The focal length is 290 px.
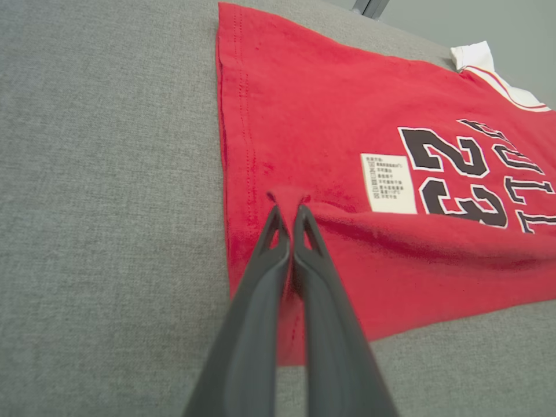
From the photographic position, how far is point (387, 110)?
234 millimetres

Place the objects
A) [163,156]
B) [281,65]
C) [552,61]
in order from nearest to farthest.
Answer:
[163,156], [281,65], [552,61]

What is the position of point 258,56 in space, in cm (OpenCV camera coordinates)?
(-1.5, -11.9, 21.4)

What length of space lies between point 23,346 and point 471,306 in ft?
0.792

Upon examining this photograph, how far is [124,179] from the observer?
0.486 ft

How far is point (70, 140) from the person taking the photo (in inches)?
5.85

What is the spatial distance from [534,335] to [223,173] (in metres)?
0.241

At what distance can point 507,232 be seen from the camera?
0.204m

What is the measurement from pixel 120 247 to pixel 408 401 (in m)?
0.170

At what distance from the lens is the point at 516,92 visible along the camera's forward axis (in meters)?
0.338

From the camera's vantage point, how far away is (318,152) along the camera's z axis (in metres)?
0.192

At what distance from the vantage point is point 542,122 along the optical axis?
1.052 feet

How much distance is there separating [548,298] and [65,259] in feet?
1.047

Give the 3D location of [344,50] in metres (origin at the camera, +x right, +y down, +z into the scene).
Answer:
(0.061, -0.146, 0.251)

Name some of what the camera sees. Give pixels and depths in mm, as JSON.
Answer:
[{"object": "white care label", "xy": [388, 183], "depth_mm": 198}]

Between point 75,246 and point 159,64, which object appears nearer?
point 75,246

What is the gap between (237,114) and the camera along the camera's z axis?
0.181 metres

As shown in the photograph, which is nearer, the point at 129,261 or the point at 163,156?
the point at 129,261
